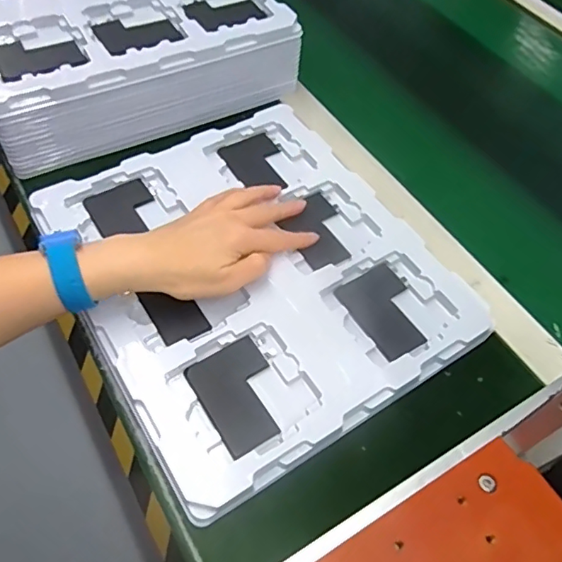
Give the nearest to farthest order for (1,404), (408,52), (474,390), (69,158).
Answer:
1. (474,390)
2. (69,158)
3. (1,404)
4. (408,52)

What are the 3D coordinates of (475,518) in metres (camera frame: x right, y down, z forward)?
(0.095, 0.116, 0.255)

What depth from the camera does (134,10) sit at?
1.793 feet

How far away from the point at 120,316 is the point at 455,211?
3.807ft

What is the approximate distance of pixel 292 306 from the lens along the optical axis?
16.57 inches

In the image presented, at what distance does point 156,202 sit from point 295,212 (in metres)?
0.13

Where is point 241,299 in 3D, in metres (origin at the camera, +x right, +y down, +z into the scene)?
(-0.032, 0.015, 0.419)

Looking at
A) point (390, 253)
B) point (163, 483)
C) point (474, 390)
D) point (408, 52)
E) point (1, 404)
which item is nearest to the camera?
point (163, 483)

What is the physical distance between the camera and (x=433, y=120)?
4.435 feet

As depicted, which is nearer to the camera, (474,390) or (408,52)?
(474,390)

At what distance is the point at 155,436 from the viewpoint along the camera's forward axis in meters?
0.35

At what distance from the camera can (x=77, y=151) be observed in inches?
20.35

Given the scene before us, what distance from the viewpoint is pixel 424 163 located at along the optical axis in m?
1.41

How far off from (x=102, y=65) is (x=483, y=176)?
3.617ft

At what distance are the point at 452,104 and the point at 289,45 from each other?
2.908 feet

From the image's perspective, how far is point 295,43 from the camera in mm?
556

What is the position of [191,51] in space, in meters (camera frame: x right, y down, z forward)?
(-0.087, -0.222, 0.503)

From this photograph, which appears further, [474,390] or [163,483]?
[474,390]

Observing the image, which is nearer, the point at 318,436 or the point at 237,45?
the point at 318,436

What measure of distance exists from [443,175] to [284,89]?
90.7 cm

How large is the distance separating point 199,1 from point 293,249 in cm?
31.5

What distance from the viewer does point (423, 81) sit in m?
1.31

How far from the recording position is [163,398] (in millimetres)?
370
